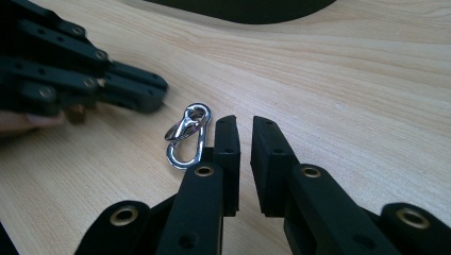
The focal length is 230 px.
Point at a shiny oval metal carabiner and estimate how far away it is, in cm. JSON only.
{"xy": [195, 121], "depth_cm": 15.4}
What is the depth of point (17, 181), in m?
0.168
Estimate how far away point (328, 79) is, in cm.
15.5
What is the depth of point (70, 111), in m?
0.196
